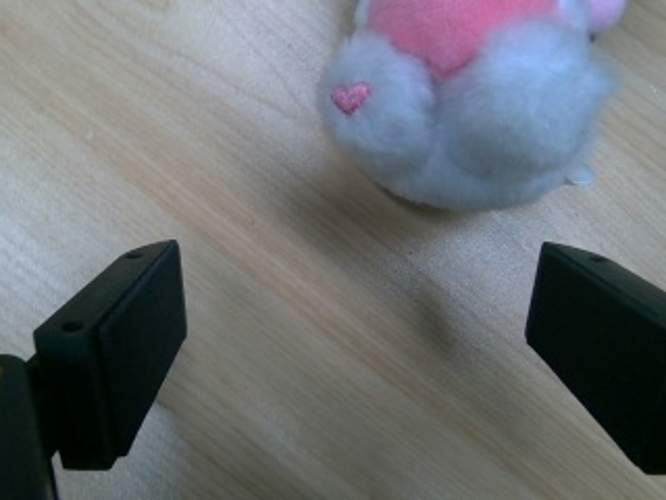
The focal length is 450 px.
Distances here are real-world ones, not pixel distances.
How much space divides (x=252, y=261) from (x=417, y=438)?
61 millimetres

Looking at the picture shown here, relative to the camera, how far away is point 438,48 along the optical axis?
7.6 centimetres

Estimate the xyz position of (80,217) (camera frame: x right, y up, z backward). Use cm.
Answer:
(-6.4, 0.8, -11.1)

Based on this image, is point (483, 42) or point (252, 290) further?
point (252, 290)

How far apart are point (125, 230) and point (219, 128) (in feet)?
0.117

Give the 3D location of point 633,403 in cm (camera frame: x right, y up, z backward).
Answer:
(4.6, -2.3, -7.0)

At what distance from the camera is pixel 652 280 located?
0.128m

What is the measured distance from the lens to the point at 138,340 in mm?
72

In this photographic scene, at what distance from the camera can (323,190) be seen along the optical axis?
0.392 feet

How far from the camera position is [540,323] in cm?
9.3

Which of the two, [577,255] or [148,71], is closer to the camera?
[577,255]

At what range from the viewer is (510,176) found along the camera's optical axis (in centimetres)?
8.1

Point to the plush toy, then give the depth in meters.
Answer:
(475, 98), 0.072 meters

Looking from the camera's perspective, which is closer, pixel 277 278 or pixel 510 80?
pixel 510 80

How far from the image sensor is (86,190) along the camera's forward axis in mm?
112

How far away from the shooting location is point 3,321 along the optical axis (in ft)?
0.348

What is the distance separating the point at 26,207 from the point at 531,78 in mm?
115

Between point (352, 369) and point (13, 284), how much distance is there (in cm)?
8.6
